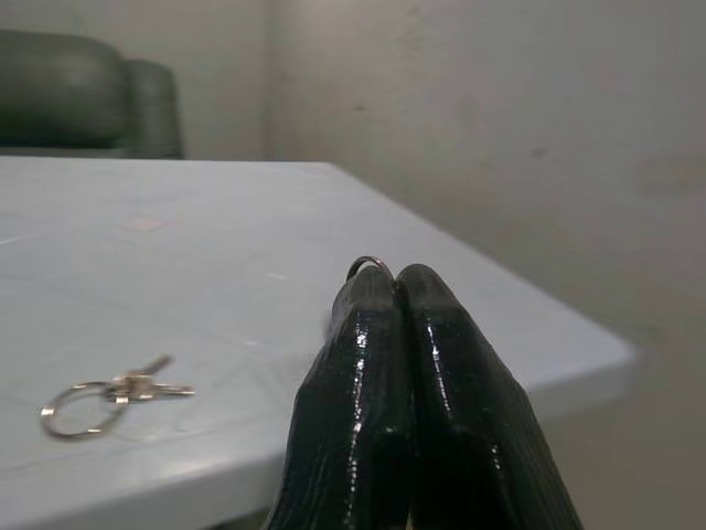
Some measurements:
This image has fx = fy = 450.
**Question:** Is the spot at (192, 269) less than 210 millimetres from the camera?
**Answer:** no

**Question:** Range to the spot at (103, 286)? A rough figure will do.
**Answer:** 391 millimetres, roughly.

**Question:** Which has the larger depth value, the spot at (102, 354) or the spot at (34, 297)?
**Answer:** My answer is the spot at (34, 297).

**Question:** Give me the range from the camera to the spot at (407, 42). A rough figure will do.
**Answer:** Somewhere near 881 millimetres.

